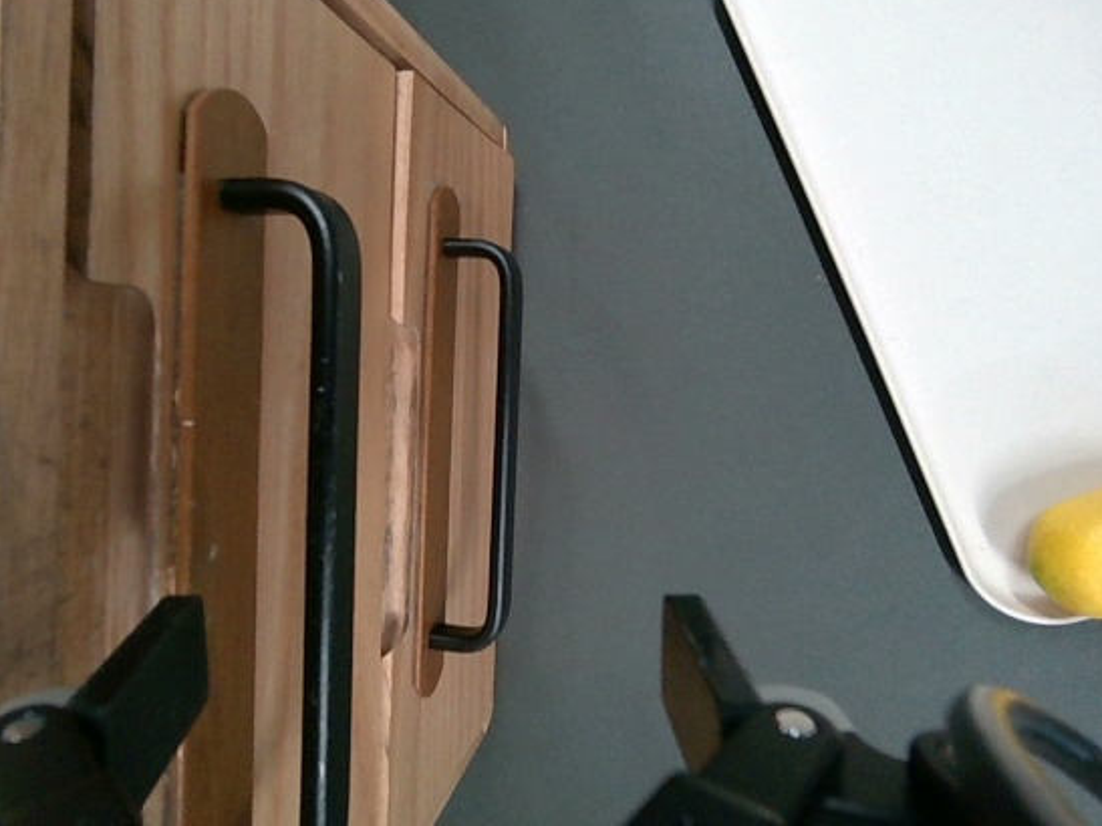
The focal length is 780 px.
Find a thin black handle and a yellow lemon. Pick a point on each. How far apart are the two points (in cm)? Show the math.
Thin black handle: pixel (458, 639), depth ≈ 31.6 cm
Yellow lemon: pixel (1072, 532), depth ≈ 33.3 cm
Offset across the image ≈ 26.9 cm
Depth offset = 33.3 - 31.6 = 1.7 cm
Total distance = √(offset across the image² + depth offset²) = √(26.9² + 1.7²) = 27.0 cm
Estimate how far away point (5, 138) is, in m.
0.124
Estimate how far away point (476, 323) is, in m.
0.356
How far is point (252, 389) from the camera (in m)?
0.189
